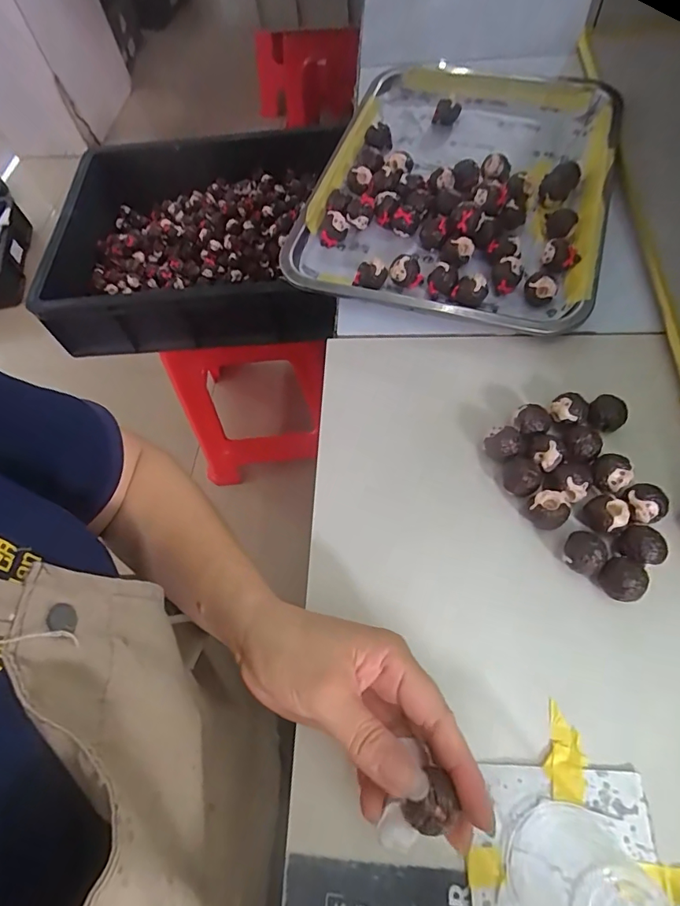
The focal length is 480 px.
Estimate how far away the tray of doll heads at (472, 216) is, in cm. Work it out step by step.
Edges: (281, 247), (596, 297)
True size ≈ 31.4 cm
Size in pixels = √((596 − 281)² + (297 − 247)²) = 319 px
Depth = focal length × true size / size in pixels = 480 × 31.4 / 319 = 47.2 cm
